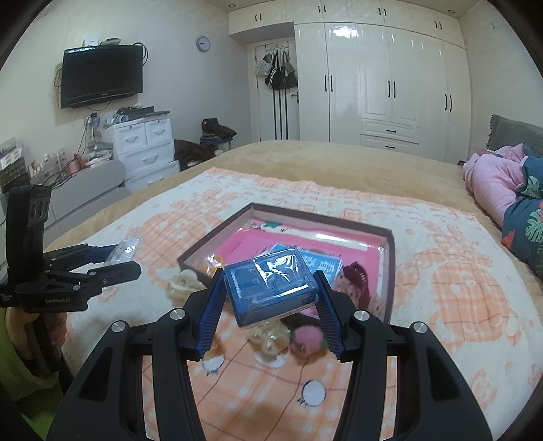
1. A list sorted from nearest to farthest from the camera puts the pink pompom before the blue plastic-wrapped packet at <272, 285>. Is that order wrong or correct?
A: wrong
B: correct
A: wrong
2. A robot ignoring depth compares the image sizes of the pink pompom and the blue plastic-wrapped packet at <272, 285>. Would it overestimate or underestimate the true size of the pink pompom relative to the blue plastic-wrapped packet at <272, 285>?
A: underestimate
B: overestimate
A: underestimate
